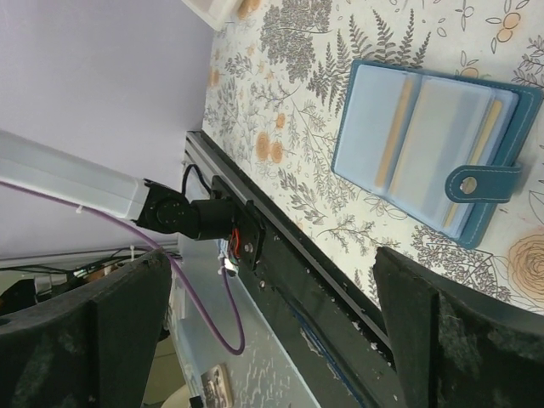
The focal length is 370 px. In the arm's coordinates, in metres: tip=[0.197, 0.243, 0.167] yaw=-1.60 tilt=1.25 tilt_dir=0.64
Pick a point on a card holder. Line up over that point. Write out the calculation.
Card holder: at (434, 127)
Spot straight below the gripper: (504, 232)
Offset right in the image: about -0.039 m
Offset up in the image: about 0.069 m
Image right, in the arm's axes = (cos(yaw), sin(yaw)) = (cos(-1.60), sin(-1.60)) = (-0.029, -1.000)
Image up, in the arm's axes = (-sin(yaw), cos(yaw)) = (1.000, -0.029)
Move = offset right * image right + offset up * image up = -0.039 * (-0.029, -1.000) + 0.069 * (1.000, -0.029) = (0.070, 0.037) m
Goal = tip + move = (0.197, 0.243) + (0.070, 0.037) = (0.267, 0.280) m
Distance to move = sqrt(0.070^2 + 0.037^2) = 0.079 m
Lined up to begin with (within 0.02 m)? 0.079 >= 0.02, so no
